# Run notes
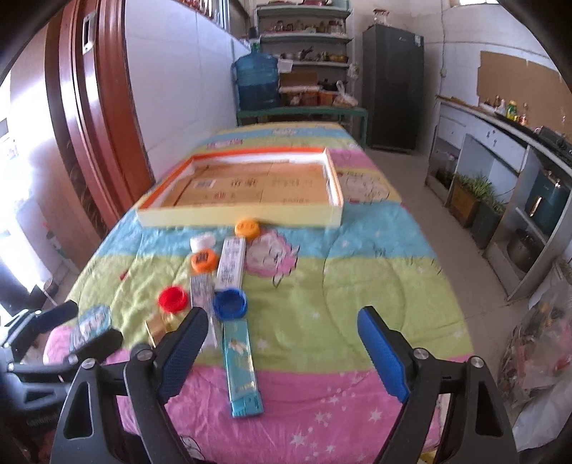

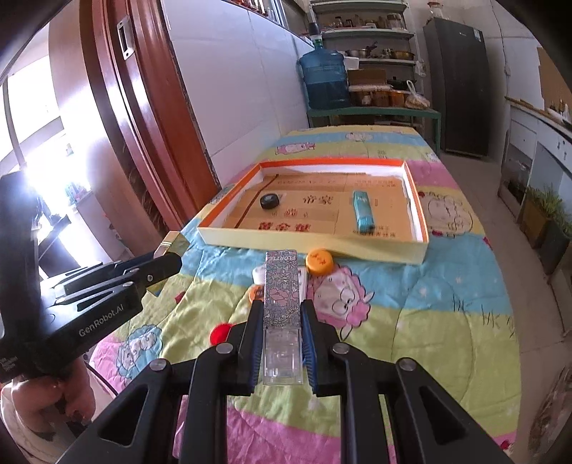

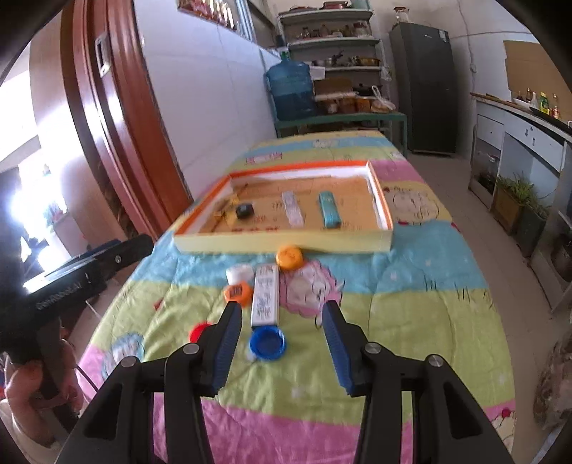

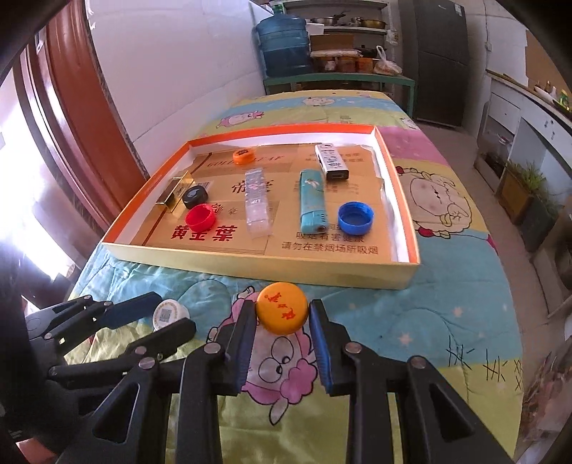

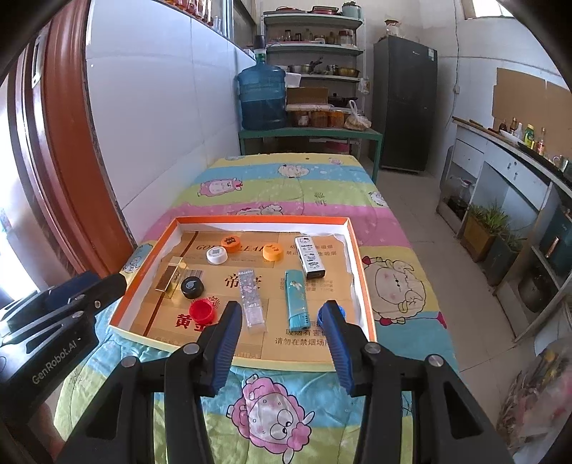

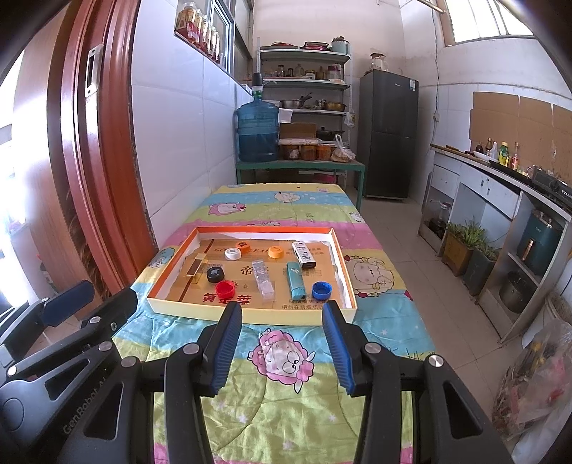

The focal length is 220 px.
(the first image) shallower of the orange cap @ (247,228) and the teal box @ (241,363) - the teal box
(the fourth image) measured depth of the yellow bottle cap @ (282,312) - 116 mm
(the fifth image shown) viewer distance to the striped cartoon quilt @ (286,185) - 513 mm
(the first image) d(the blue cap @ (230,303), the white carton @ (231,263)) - 47 mm
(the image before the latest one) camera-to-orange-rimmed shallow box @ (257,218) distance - 353 mm
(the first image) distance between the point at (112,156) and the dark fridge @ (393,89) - 2430 mm
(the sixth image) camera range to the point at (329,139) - 2218 mm
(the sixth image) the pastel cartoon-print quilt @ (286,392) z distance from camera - 204 mm
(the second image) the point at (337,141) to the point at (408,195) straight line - 359 mm
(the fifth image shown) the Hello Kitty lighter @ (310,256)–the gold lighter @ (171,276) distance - 193 mm
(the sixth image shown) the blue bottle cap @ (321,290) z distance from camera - 336 mm
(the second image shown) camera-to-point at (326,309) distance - 203 mm
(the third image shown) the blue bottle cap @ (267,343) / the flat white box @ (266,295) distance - 52 mm
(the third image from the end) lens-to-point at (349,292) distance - 147 mm
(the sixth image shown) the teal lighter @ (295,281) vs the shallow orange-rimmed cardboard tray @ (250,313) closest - the shallow orange-rimmed cardboard tray
